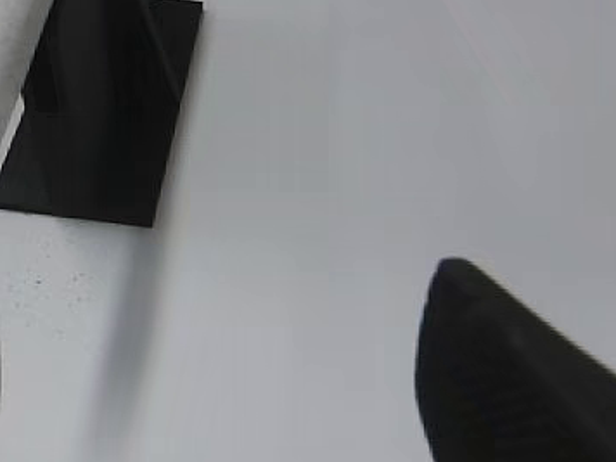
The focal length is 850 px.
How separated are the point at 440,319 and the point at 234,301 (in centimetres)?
26.7

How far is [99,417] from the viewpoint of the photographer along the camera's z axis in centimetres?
34.3

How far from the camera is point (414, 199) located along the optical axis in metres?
0.419

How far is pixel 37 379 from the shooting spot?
0.349 metres

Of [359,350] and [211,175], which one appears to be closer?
[359,350]

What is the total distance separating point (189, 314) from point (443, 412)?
26.4 cm

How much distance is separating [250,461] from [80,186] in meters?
0.140

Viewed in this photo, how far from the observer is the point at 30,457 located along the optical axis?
0.331 metres

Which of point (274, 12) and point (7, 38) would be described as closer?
point (7, 38)

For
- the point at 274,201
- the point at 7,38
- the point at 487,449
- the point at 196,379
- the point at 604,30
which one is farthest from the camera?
the point at 604,30

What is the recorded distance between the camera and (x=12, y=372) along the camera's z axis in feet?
1.146

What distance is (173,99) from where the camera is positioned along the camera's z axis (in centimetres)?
43.2

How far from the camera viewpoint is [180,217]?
15.76 inches

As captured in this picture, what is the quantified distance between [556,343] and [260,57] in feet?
1.260

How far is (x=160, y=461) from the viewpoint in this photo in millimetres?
337

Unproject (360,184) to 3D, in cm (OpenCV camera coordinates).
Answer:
(2.6, -2.3, 42.1)

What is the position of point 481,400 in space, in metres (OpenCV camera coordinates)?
(0.020, 0.020, 0.105)

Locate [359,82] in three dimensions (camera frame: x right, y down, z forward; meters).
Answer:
(0.028, -0.081, 0.460)

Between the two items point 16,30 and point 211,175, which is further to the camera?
point 211,175

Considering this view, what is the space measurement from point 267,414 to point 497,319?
0.854 feet

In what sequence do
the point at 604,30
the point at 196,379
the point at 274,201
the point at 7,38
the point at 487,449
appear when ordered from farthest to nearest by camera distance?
the point at 604,30
the point at 274,201
the point at 196,379
the point at 7,38
the point at 487,449

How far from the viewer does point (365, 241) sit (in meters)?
0.403

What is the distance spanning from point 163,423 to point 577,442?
282 mm
